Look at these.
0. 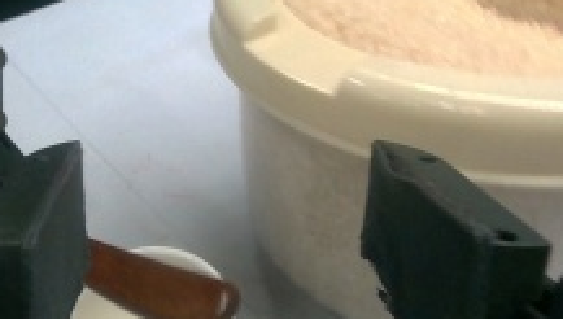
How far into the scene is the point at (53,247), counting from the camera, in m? ~0.076 m
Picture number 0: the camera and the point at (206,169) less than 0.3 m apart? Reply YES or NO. NO
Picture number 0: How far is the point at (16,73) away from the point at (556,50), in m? ~0.382 m
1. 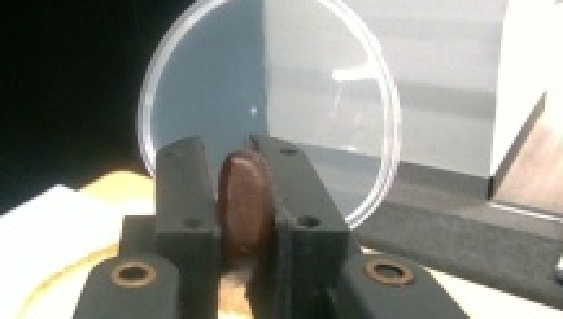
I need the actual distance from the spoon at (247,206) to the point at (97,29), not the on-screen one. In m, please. ~1.475 m
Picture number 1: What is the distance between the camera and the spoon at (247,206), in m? ~0.091 m
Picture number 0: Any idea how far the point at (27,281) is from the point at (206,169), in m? ~0.302 m
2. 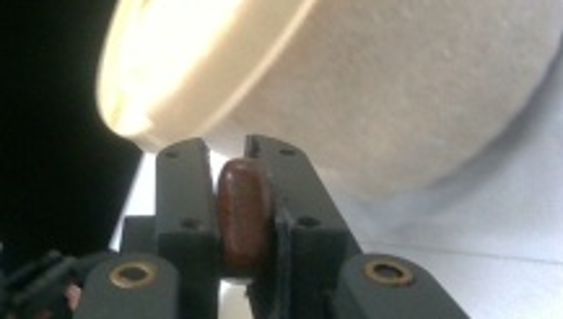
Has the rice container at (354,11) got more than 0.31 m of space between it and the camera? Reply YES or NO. NO
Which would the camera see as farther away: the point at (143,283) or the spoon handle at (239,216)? The spoon handle at (239,216)
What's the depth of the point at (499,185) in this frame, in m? ~0.264 m
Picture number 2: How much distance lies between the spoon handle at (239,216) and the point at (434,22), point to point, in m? ~0.146 m
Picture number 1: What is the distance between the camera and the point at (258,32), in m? ~0.308 m
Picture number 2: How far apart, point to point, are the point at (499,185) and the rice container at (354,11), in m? ~0.114 m
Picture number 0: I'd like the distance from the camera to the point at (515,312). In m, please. ~0.080 m
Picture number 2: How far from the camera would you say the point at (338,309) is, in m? ~0.076 m
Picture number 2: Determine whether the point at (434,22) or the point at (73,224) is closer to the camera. The point at (434,22)
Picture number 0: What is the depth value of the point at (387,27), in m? ~0.208 m
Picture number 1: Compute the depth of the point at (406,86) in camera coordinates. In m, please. ~1.835 m
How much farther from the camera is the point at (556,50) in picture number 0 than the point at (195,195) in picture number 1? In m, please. 0.164 m
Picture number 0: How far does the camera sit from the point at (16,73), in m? ~0.441 m
